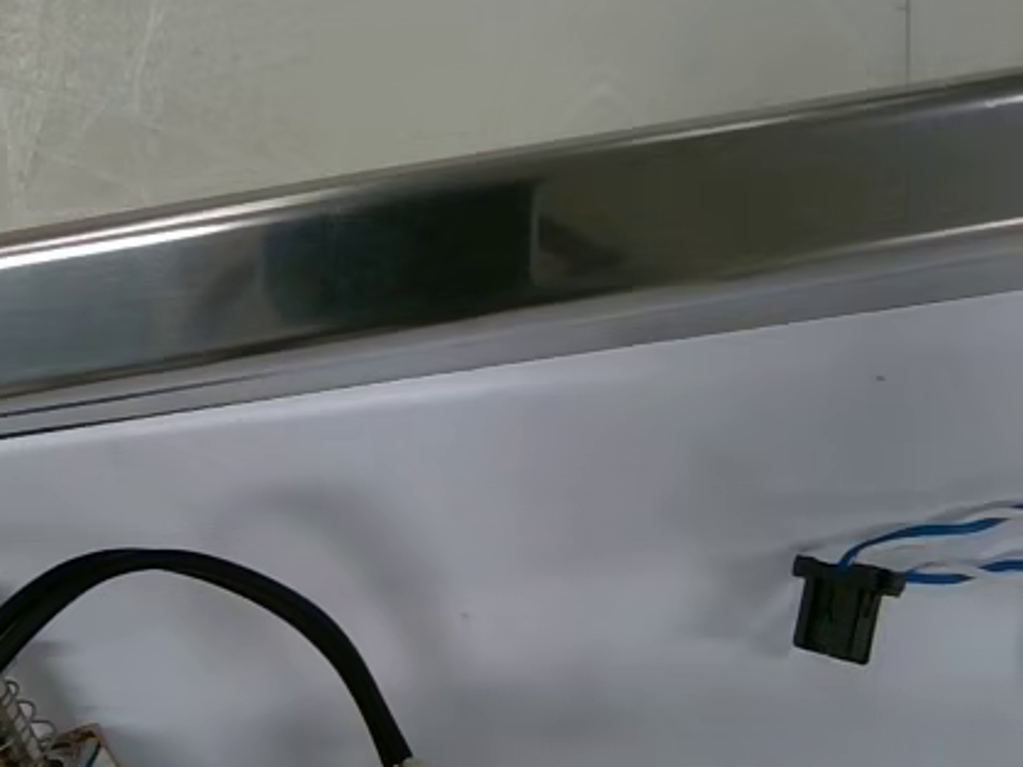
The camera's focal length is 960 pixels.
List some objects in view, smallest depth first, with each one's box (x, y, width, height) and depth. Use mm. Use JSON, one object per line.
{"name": "black connector", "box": [793, 554, 113, 110], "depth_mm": 107}
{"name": "blue wire", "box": [840, 515, 168, 52], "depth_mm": 111}

